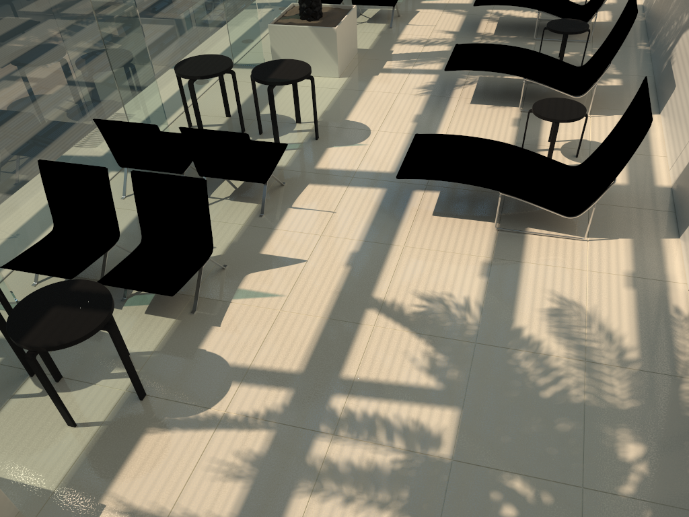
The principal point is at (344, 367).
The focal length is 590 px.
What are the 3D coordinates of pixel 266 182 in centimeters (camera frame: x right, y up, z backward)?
(-78, 187, -592)

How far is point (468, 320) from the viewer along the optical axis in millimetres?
4792

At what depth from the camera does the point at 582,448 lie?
389 centimetres

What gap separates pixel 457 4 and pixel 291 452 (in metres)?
9.81

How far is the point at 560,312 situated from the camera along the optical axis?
189 inches

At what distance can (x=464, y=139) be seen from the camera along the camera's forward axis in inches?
234

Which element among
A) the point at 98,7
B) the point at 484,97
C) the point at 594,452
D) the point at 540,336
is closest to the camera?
the point at 594,452

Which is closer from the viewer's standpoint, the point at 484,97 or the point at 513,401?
the point at 513,401

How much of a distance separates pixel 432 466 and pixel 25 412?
9.78 ft

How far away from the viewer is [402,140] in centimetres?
698

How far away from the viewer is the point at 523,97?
7.66m

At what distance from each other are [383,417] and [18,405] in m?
2.71

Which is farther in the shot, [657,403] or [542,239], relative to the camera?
[542,239]

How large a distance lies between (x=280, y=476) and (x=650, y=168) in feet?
17.3

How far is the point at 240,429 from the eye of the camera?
13.5 feet

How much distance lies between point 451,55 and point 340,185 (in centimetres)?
279

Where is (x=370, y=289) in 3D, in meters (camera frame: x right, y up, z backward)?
(0.23, 0.68, -5.11)

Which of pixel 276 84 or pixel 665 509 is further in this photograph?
pixel 276 84

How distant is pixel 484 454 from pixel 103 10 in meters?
5.70

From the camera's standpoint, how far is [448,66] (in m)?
7.34

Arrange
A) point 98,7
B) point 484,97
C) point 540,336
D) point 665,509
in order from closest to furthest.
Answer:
point 665,509 < point 540,336 < point 98,7 < point 484,97

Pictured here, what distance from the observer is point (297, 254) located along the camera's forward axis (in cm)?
551

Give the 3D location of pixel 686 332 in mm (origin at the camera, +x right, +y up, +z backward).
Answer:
(2677, 278, -4589)
